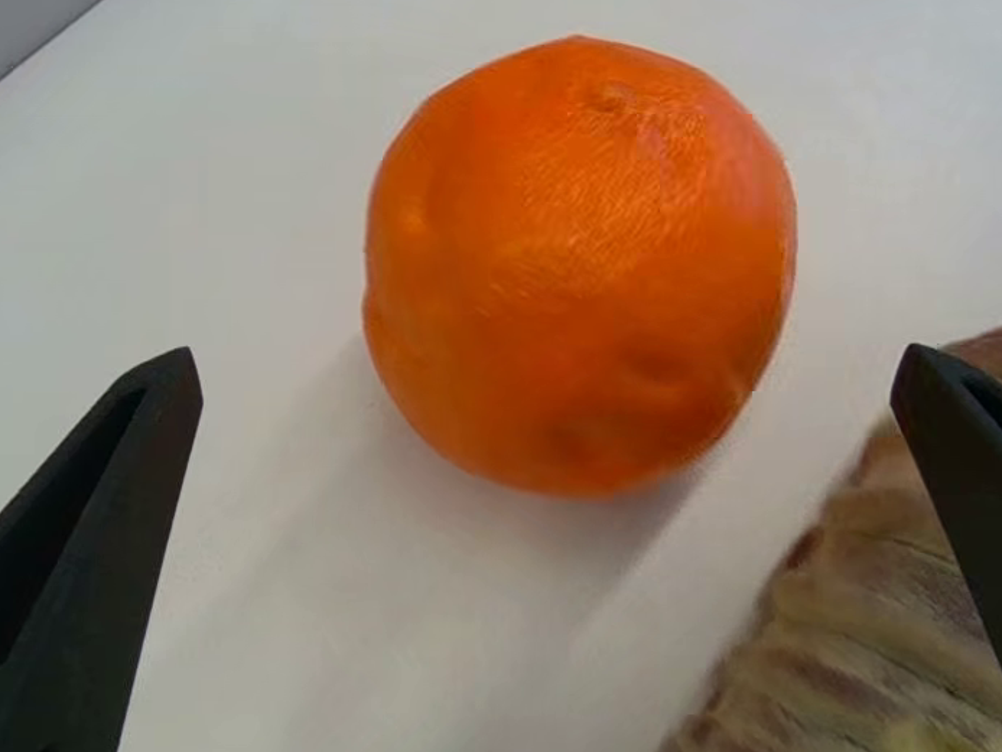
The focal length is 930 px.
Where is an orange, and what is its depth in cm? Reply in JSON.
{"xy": [581, 263], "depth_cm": 13.2}
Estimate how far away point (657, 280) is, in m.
0.13
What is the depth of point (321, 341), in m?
0.20
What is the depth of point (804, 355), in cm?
20.2
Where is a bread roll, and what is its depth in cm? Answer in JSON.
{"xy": [937, 634], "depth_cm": 14.2}
